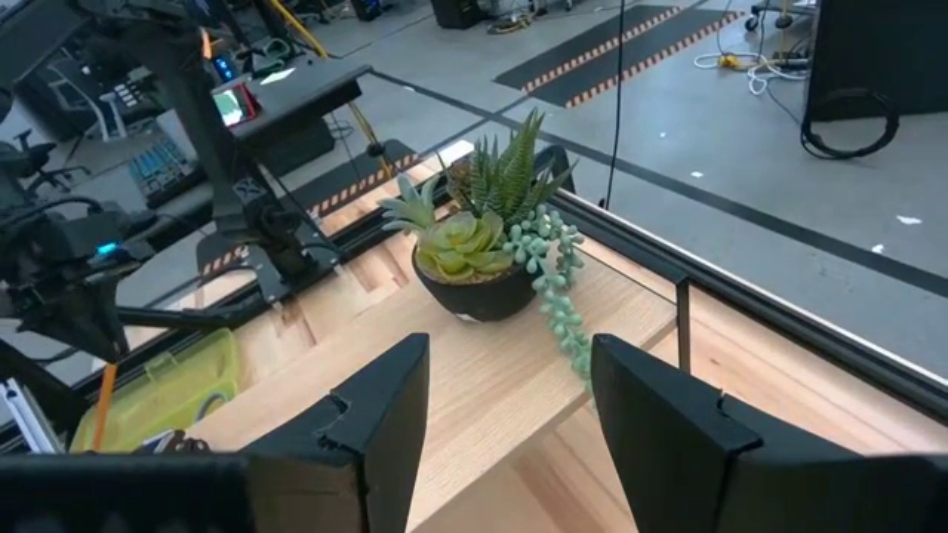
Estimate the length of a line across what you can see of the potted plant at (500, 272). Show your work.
Real span: about 11.3 cm
Opposite edges: (439, 302), (580, 235)
Apparent span = sqrt((580 - 439)^2 + (302 - 235)^2) = 156 px
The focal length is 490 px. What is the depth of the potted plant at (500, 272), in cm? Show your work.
Depth = focal length * real span / apparent span = 490 * 11.3 / 156 = 35.5 cm
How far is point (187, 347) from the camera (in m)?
0.72
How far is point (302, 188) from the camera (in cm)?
322.1
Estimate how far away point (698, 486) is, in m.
0.07
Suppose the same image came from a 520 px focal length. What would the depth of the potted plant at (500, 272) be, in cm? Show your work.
Depth = focal length * real span / apparent span = 520 * 11.3 / 156 = 37.7 cm
